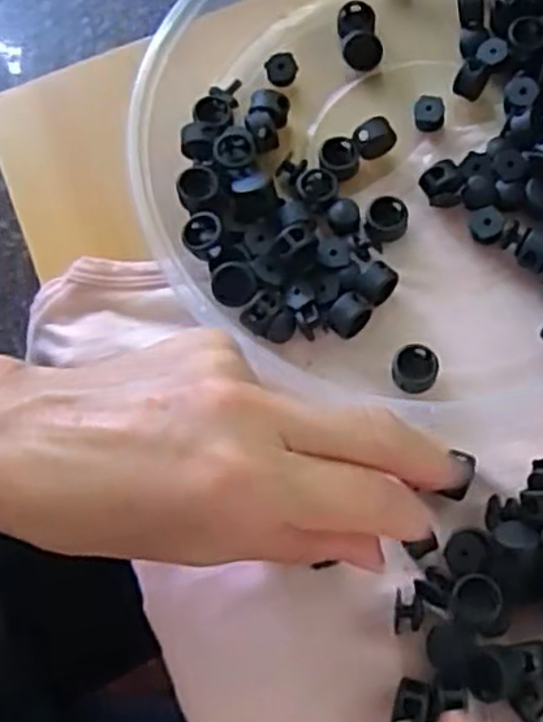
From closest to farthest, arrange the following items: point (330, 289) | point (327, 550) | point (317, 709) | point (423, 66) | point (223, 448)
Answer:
point (223, 448)
point (327, 550)
point (317, 709)
point (330, 289)
point (423, 66)

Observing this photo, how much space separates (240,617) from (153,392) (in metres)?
0.110

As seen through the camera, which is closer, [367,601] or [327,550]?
[327,550]

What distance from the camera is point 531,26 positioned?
1.125 ft

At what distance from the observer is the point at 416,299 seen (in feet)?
1.086

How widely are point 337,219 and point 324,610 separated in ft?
0.495

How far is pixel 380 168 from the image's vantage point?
35.1 centimetres

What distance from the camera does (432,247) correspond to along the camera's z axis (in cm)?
33.6

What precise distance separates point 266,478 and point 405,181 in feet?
0.573

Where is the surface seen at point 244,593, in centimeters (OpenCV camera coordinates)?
(-0.9, 8.4, 30.6)

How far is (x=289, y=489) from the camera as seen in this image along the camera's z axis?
22.5cm

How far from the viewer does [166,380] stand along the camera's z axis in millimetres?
238

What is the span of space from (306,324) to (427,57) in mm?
141

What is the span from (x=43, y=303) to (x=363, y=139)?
146 mm

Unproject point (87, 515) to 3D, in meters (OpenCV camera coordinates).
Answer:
(-0.049, 0.042, 0.235)

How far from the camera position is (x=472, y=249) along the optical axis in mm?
335

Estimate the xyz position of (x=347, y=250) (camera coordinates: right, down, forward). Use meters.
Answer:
(0.030, -0.044, 0.329)

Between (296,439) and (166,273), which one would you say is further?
(166,273)

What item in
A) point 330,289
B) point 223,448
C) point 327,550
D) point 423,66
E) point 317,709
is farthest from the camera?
point 423,66

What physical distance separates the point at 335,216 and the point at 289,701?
7.18 inches

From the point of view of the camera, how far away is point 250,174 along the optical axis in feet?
1.098

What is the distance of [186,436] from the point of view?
22.3 centimetres

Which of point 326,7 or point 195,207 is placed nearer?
point 195,207
